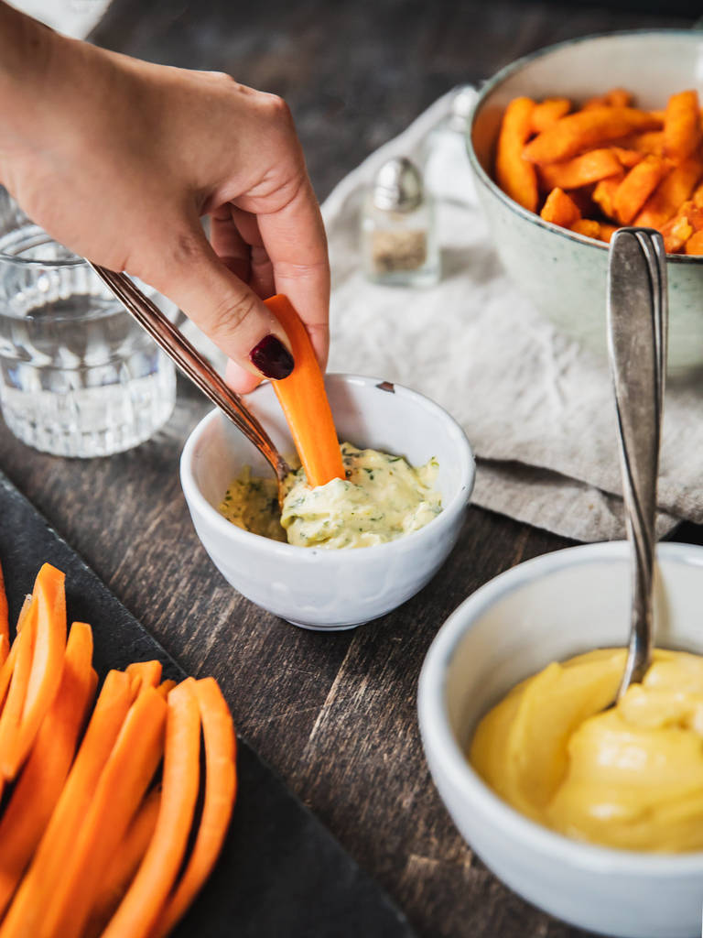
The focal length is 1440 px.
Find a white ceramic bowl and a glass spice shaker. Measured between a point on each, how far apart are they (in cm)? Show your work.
White ceramic bowl: pixel (316, 569), depth ≈ 44.9 cm
Glass spice shaker: pixel (399, 228), depth ≈ 66.0 cm
Gap in the image plane ≈ 14.5 cm
Depth gap = 66.0 - 44.9 = 21.1 cm
Distance = √(gap in the image plane² + depth gap²) = √(14.5² + 21.1²) = 25.6 cm
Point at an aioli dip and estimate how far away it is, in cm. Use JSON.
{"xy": [340, 503], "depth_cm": 48.2}
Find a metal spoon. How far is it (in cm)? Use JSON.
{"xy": [637, 408], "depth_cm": 44.0}
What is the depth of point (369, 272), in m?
0.676
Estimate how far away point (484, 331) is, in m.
0.644
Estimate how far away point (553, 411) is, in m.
0.594
